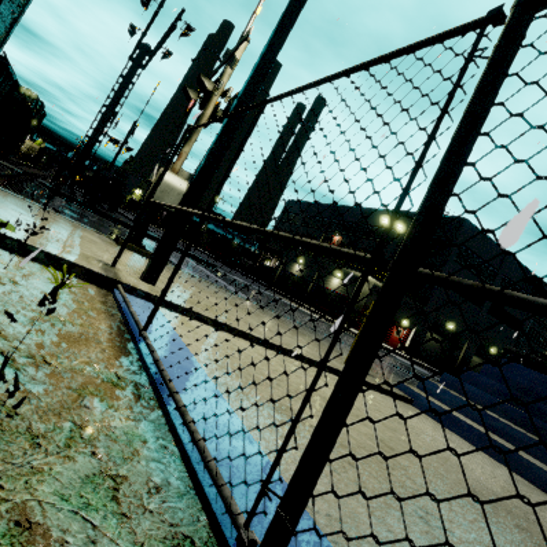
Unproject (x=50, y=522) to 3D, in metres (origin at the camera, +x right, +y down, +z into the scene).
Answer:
(-0.61, 0.69, 1.34)

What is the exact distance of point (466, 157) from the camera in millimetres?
1314

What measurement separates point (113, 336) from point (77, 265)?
1693mm

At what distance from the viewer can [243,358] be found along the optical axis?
4.57 metres

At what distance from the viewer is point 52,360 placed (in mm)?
2447

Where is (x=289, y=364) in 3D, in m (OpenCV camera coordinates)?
(0.23, 1.10, 5.45)

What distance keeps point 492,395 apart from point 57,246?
7.22 metres

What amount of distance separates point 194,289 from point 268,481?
6.43 metres

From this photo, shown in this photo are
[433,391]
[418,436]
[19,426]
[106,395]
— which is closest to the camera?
[19,426]

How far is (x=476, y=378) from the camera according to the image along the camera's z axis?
8.00 metres

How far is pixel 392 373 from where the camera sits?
10.6 m

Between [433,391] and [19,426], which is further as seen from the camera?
[433,391]

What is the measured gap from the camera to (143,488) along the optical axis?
1.69 m

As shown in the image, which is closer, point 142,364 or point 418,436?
point 142,364

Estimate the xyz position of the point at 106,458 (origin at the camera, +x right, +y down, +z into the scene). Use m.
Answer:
(-0.61, 0.69, 1.78)

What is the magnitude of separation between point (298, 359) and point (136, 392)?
12.3 feet

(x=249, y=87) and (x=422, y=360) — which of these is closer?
(x=249, y=87)

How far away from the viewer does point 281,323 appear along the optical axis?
9300 mm

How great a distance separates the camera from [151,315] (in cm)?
346

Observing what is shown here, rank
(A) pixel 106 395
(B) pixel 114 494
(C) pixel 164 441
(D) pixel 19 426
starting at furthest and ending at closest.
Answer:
1. (A) pixel 106 395
2. (C) pixel 164 441
3. (D) pixel 19 426
4. (B) pixel 114 494

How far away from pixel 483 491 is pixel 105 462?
3.40 m

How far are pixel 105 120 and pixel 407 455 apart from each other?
24.4 metres

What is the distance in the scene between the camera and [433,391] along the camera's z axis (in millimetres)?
7516
